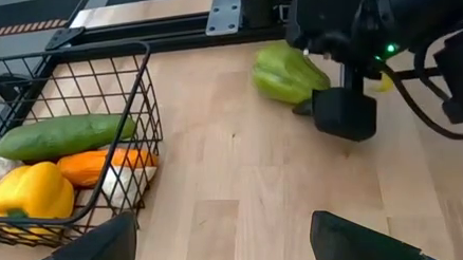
- right shift needed to reach the yellow pepper? Answer in JSON.
- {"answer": false}
- what is distance of the yellow pepper to the camera
Answer in mm. Answer in JSON.
- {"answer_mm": 346}
